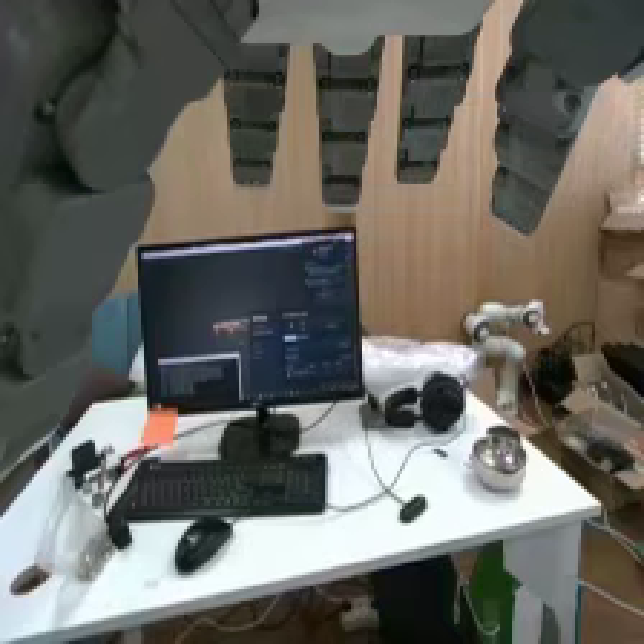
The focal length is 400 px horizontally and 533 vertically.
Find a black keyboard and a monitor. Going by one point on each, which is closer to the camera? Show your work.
Black keyboard: at (159, 490), depth ≈ 85.1 cm
Monitor: at (263, 326), depth ≈ 98.8 cm
Compare the depths: 85.1 < 98.8
Closer: black keyboard
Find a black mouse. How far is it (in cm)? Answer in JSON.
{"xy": [205, 539], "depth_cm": 69.1}
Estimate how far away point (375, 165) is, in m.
2.518
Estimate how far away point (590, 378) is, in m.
2.512
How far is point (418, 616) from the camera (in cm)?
88.3
